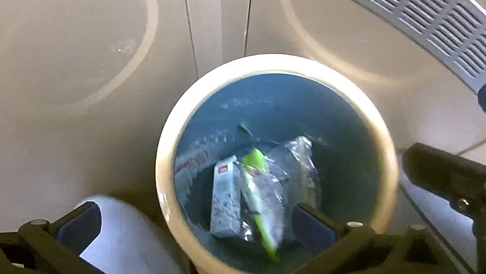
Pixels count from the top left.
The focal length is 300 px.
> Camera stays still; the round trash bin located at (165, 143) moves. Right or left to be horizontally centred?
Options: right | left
right
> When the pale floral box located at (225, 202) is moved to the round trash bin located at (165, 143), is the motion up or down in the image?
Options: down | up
up
